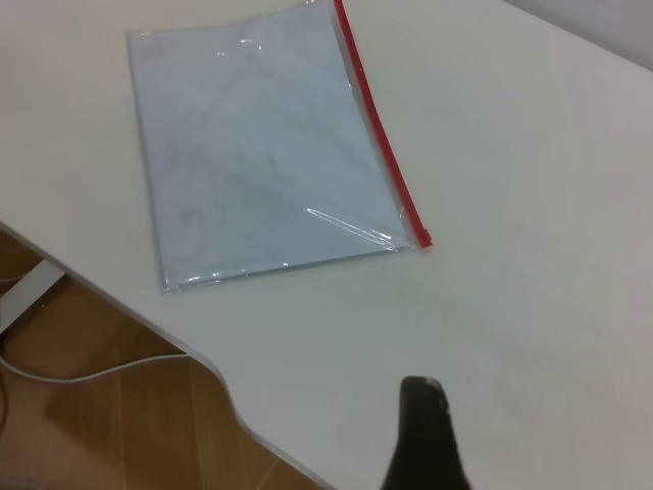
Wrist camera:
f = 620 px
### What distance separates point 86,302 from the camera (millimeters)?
~1472 millimeters.

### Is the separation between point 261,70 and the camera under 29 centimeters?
No.

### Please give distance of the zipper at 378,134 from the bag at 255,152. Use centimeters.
~12.4 centimeters.

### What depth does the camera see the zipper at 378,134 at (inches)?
~24.3 inches.

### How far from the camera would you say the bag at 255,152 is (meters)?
~0.592 meters.

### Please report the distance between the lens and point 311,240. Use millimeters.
~546 millimeters.

